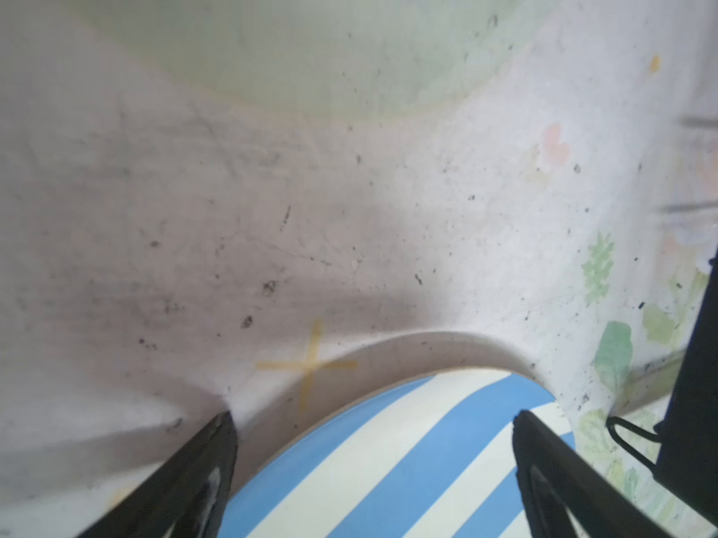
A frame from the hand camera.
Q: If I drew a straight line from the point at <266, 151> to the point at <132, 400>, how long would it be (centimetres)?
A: 7.4 cm.
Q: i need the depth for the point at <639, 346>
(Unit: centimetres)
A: 17.0 cm.
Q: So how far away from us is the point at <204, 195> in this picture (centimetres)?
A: 8.0 cm.
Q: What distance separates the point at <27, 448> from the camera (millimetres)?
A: 84 mm.
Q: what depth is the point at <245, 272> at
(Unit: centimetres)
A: 8.8 cm.
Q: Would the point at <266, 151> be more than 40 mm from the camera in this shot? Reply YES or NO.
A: YES.
